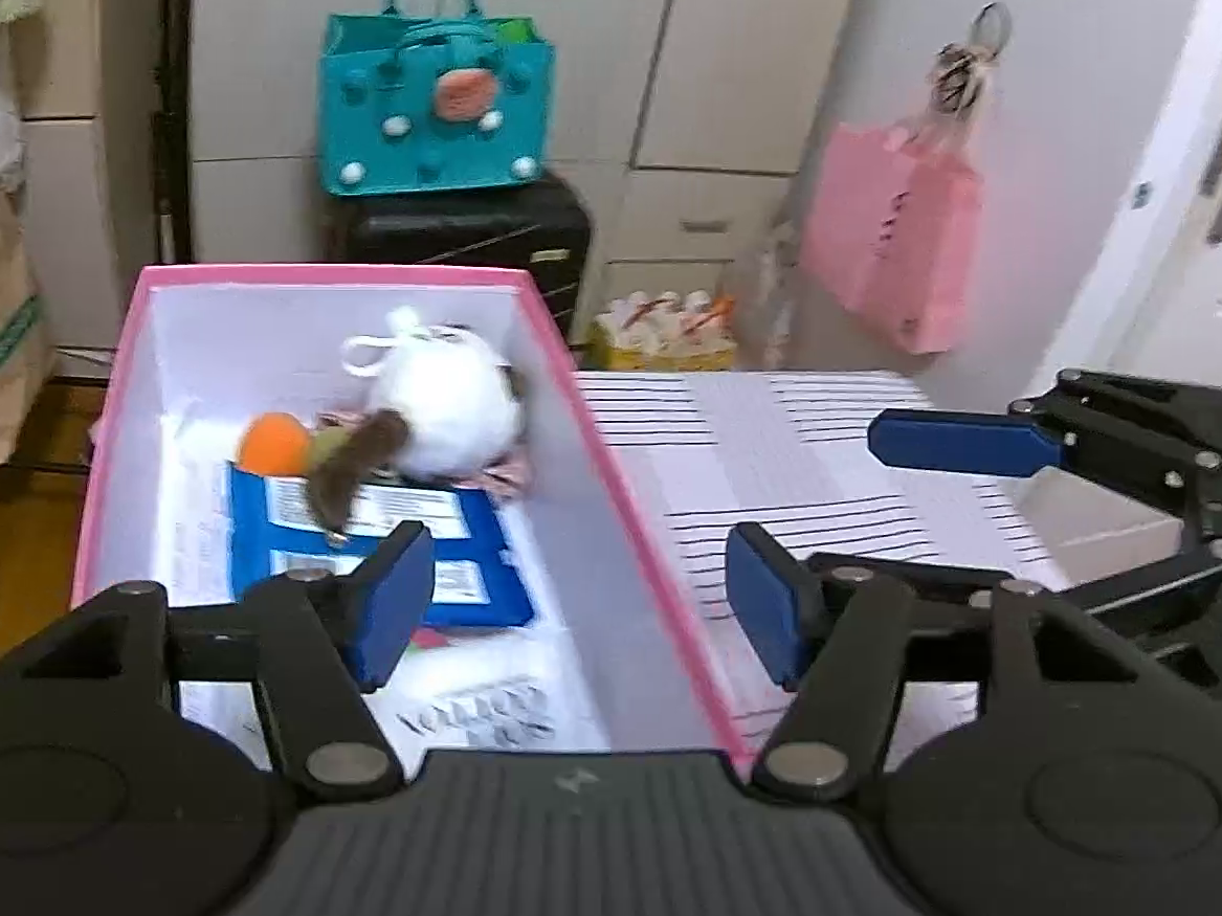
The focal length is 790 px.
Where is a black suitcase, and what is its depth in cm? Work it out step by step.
Pixel: (535, 226)
Edge pixels: (377, 196), (584, 265)
Size in pixels = √((584 − 377)² + (265 − 196)²) = 218 px
True size ≈ 30.2 cm
Distance from the camera = focal length × true size ÷ size in pixels = 790 × 30.2 ÷ 218 = 109.4 cm
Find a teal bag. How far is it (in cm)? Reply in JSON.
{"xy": [424, 103], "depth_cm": 92.2}
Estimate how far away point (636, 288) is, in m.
1.459
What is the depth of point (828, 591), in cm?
10.1
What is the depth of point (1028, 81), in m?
0.888
